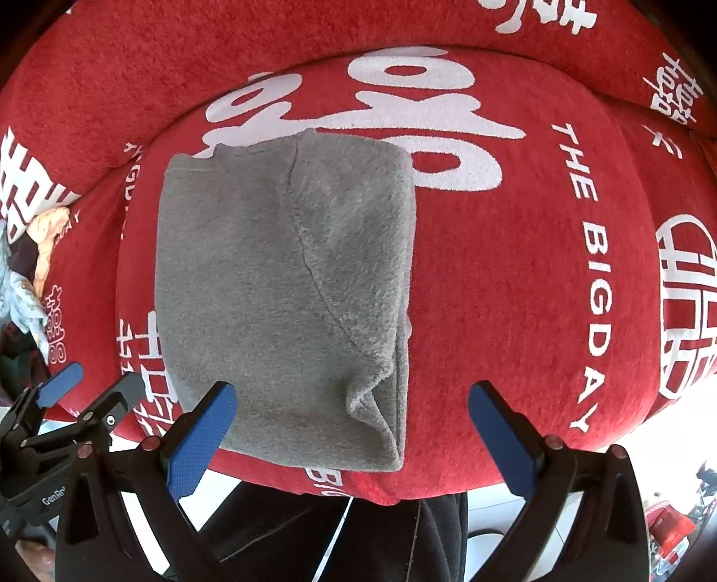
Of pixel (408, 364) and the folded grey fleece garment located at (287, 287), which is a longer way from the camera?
Pixel (408, 364)
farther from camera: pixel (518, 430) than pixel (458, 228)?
Nope
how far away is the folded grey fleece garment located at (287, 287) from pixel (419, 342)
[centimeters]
About 10.5 cm
